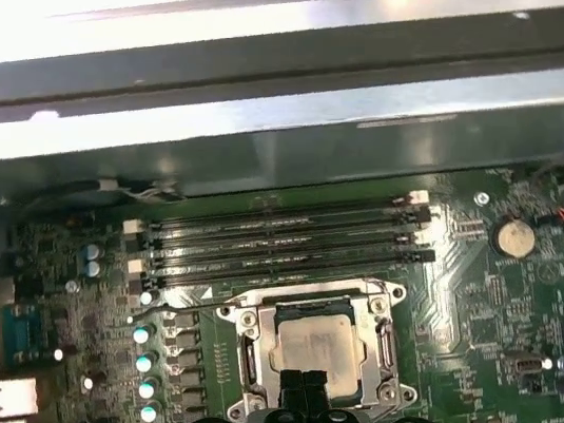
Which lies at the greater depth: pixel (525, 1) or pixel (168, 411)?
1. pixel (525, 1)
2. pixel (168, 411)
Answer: 1. pixel (525, 1)
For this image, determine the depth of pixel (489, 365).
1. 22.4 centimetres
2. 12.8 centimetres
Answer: 1. 22.4 centimetres
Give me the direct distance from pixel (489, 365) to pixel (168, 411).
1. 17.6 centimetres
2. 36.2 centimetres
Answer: 1. 17.6 centimetres
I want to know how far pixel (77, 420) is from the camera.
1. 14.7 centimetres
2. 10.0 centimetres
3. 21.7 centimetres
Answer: 3. 21.7 centimetres
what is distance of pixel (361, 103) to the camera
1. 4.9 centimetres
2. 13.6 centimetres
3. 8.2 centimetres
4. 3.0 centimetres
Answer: 3. 8.2 centimetres
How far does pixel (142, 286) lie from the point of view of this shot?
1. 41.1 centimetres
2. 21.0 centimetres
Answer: 2. 21.0 centimetres
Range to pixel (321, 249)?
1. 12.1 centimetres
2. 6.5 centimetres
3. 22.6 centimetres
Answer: 3. 22.6 centimetres
